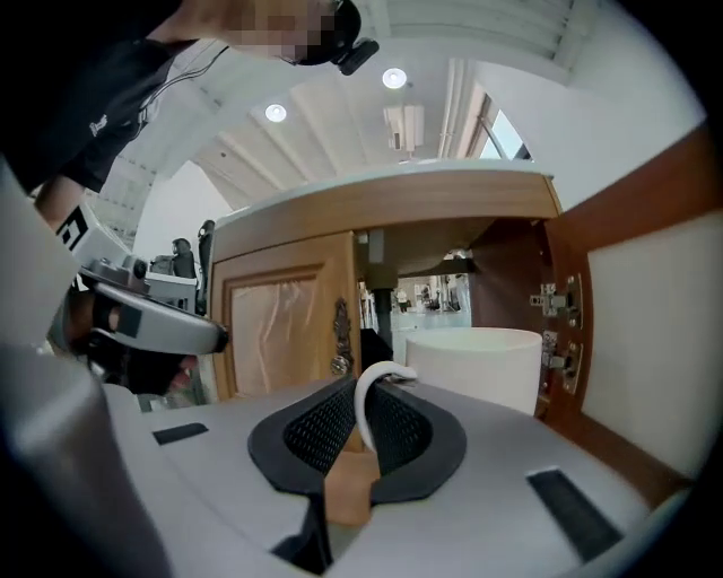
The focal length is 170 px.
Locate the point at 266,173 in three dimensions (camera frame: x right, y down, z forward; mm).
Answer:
(-3706, -4513, 5238)

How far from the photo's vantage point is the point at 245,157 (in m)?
4.28

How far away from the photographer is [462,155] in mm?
3776

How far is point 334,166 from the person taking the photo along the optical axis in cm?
550.6

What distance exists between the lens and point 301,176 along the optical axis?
5865mm

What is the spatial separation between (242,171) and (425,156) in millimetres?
6549

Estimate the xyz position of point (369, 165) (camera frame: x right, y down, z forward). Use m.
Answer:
(0.256, -4.643, 5.452)

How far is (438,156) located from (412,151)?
33.88 inches

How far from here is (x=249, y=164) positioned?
15.031 ft

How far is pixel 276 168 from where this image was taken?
205.46 inches

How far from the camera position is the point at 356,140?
449.2 centimetres

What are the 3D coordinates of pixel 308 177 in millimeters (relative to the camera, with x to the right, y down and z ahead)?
(-2180, -4580, 5974)

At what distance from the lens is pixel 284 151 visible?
460.4cm

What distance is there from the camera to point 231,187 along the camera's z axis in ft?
17.28
